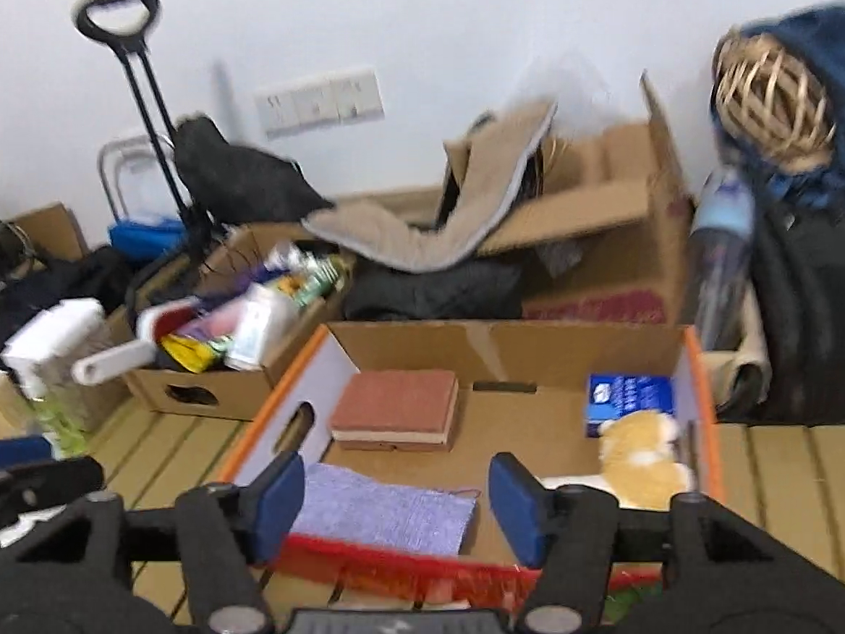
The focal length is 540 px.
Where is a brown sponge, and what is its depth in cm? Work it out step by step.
Pixel: (397, 408)
Edge pixels: (333, 410), (457, 410)
Size in the image = 457 - 333 = 124 px
Real size ~ 10.7 cm
Depth = focal length * real size / size in the image = 540 * 10.7 / 124 = 46.6 cm
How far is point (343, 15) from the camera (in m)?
0.828
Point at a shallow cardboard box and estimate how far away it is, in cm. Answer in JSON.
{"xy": [705, 394], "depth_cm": 32.9}
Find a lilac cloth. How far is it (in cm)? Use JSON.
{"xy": [390, 509], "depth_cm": 36.9}
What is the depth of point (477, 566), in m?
0.273
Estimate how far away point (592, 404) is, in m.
0.412
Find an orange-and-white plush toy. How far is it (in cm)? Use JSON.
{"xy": [643, 459], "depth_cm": 31.7}
